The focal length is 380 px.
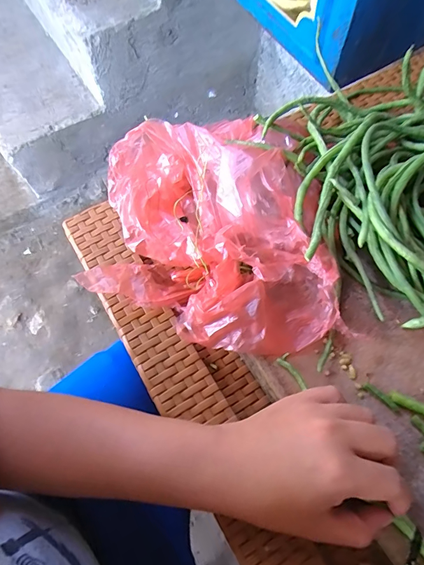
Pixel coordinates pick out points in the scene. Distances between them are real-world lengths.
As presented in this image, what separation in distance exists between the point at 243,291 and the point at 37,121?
41.09 inches

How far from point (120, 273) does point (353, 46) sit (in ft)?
1.738

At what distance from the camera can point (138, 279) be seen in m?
0.412

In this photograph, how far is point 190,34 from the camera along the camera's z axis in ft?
3.715

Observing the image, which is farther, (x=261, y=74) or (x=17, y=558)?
(x=261, y=74)

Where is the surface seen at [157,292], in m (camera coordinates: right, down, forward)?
(-0.058, 0.011, 0.399)

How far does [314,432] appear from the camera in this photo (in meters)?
0.268

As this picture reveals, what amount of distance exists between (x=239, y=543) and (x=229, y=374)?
5.57 inches

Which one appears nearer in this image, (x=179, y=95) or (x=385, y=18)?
(x=385, y=18)

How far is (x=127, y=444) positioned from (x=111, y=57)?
1.083m

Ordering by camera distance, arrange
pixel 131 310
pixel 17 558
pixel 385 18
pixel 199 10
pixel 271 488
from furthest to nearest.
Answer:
pixel 199 10, pixel 385 18, pixel 131 310, pixel 17 558, pixel 271 488

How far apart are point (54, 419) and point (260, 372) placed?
193mm

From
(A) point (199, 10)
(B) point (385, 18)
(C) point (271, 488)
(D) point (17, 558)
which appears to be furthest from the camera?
(A) point (199, 10)

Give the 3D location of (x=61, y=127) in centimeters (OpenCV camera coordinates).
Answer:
(-45.2, -46.5, 112.9)

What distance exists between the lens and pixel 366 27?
586 mm

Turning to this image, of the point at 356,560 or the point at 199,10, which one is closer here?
the point at 356,560

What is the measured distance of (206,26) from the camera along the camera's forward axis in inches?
44.67

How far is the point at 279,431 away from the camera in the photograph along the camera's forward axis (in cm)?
28.2

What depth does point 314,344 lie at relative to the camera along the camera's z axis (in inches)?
14.29

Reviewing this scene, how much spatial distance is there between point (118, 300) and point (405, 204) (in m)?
0.317

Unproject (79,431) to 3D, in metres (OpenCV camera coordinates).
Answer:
(-0.117, 0.132, 0.332)

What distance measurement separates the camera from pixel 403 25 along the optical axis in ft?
2.054

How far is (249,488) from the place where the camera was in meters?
0.268
